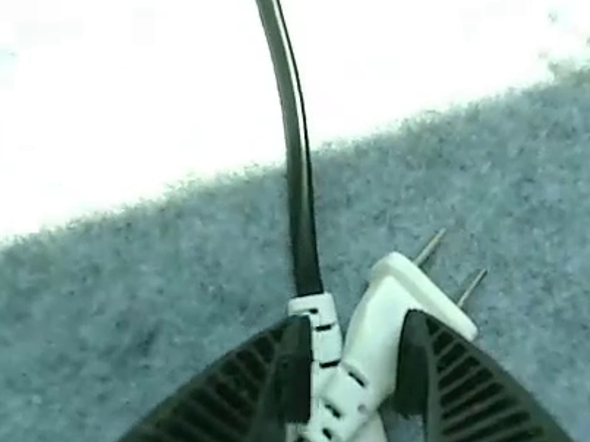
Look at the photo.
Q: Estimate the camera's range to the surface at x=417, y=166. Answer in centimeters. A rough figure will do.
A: 15 cm
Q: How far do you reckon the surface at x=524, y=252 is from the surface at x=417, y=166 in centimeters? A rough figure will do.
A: 3 cm
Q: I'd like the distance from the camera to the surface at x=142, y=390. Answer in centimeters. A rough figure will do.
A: 14 cm
